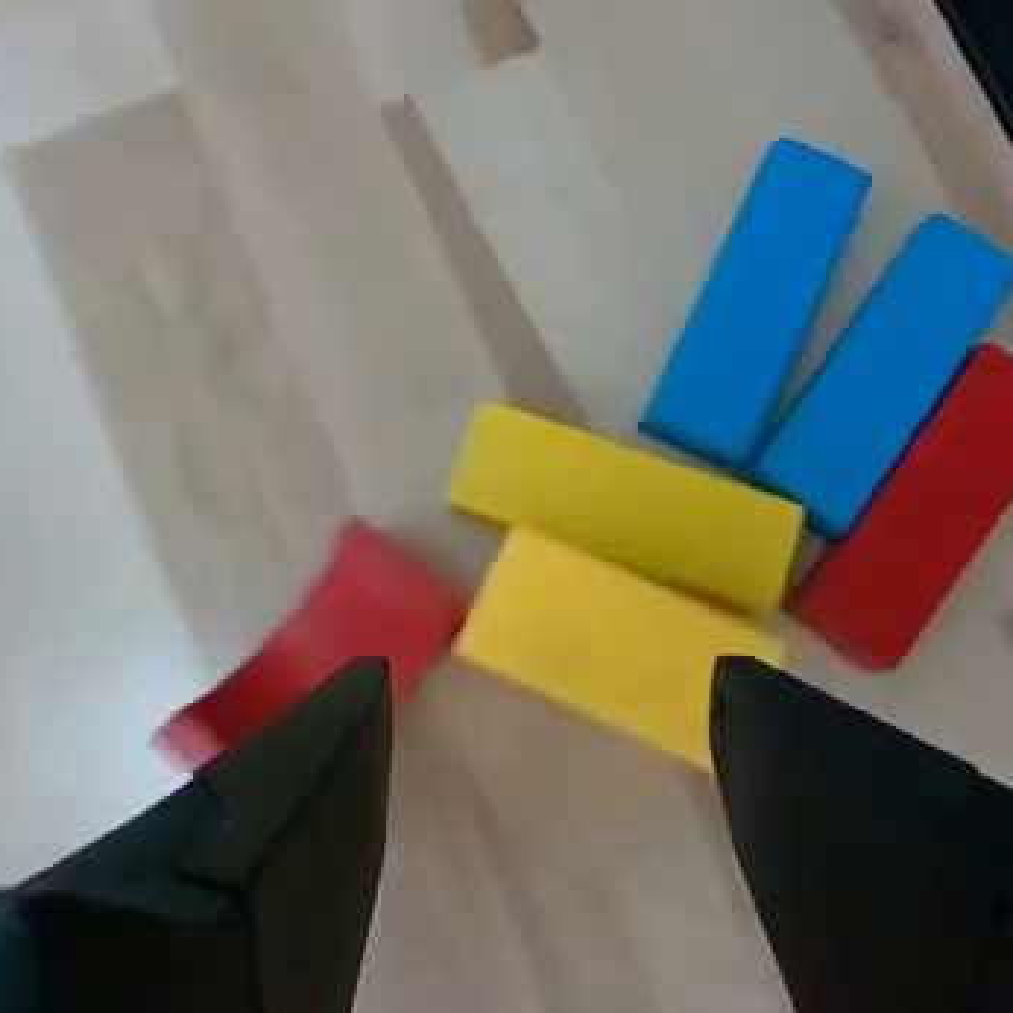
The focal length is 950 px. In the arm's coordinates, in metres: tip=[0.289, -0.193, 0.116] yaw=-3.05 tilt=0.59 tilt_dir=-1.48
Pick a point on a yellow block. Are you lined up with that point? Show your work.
Yellow block: pixel (604, 636)
Going straight down, the gripper lands at: (508, 735)
Gap right in the picture ~ 0.018 m
Gap up in the picture ~ 0.017 m
Picture right, in the arm's axes = (cos(yaw), sin(yaw)) = (cos(-3.05), sin(-3.05)) = (-0.996, -0.091)
Picture up, in the arm's axes = (-sin(yaw), cos(yaw)) = (0.091, -0.996)
Move = gap right * picture right + gap up * picture up = 0.018 * (-0.996, -0.091) + 0.017 * (0.091, -0.996) = (-0.016, -0.019) m
New position = tip + move = (0.289, -0.193) + (-0.016, -0.019) = (0.273, -0.212) m
Distance to move = sqrt((-0.016)**2 + (-0.019)**2) = 0.025 m
Lined up (within 0.02 m)? 0.025 >= 0.02, so no
